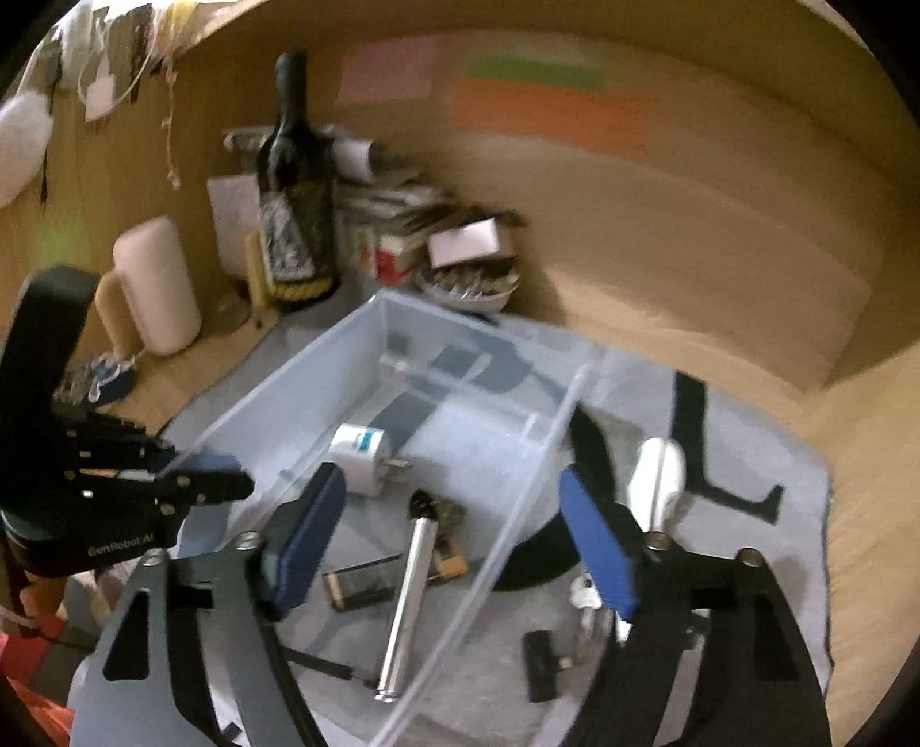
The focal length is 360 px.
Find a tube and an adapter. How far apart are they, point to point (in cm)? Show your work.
Tube: at (409, 598), depth ≈ 15.2 cm
Adapter: at (363, 460), depth ≈ 19.7 cm
Gap across the image ≈ 6.9 cm
Depth gap = 19.7 − 15.2 = 4.5 cm
Straight-line distance = √(gap across the image² + depth gap²) = √(6.9² + 4.5²) = 8.2 cm
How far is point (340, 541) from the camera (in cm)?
19.5
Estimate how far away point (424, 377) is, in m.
0.29
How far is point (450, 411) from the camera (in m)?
0.28
